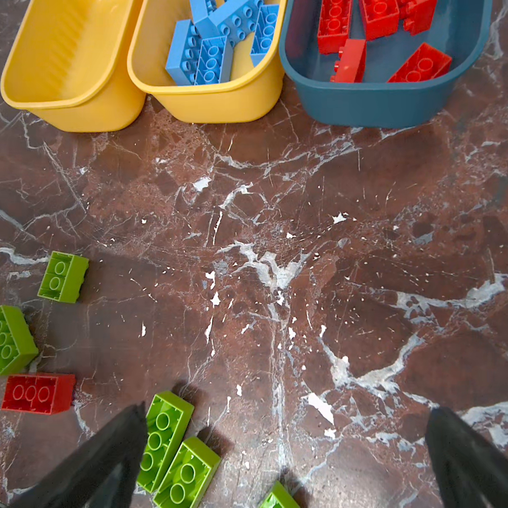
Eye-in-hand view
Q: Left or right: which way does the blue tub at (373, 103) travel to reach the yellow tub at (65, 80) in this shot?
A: Left
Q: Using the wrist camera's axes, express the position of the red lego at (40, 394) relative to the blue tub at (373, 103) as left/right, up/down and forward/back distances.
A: Left 12 inches, down 10 inches, forward 2 inches
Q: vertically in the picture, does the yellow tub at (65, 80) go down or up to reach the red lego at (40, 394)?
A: Down
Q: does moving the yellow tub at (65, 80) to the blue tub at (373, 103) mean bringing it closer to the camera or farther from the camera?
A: Closer
